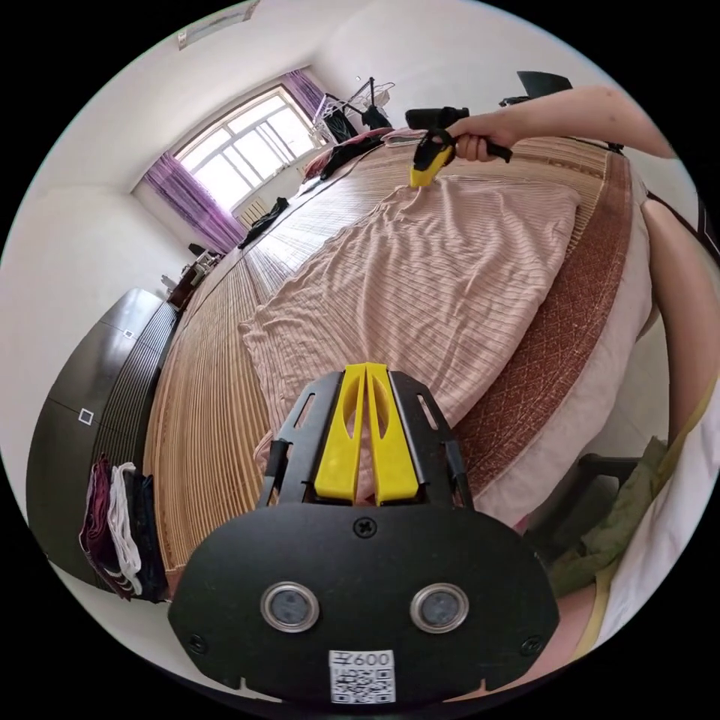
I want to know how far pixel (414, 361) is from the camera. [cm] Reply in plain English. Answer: From where the picture was taken, pixel (414, 361) is about 21.6 centimeters away.
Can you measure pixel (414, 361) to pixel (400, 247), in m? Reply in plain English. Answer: The direct distance between pixel (414, 361) and pixel (400, 247) works out to 0.225 meters.
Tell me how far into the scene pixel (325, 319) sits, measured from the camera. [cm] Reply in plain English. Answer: The distance between the lens and pixel (325, 319) is 32.4 centimeters.
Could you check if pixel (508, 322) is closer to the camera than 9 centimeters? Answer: No
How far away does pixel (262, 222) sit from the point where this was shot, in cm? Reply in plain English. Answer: Pixel (262, 222) appears at a camera distance of 120.3 centimeters.
